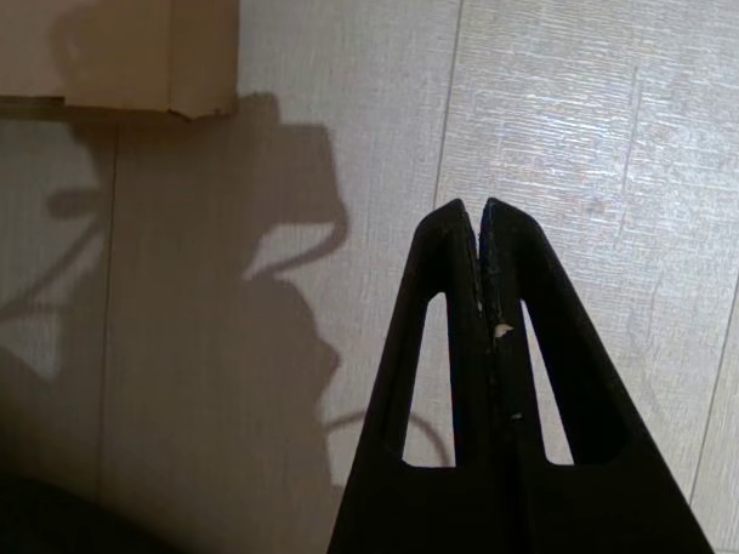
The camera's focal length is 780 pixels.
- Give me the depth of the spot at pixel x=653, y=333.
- From the lens, the spot at pixel x=653, y=333 is about 50.2 centimetres away.
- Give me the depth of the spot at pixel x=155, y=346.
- From the lens, the spot at pixel x=155, y=346 is about 52.2 centimetres away.
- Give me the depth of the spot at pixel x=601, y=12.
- From the lens, the spot at pixel x=601, y=12 is about 45.4 centimetres away.
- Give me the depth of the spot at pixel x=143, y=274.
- From the lens, the spot at pixel x=143, y=274 is about 51.1 centimetres away.
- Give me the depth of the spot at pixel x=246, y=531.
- From the lens, the spot at pixel x=246, y=531 is about 54.8 centimetres away.
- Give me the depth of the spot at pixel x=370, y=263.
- From the lens, the spot at pixel x=370, y=263 is about 50.2 centimetres away.
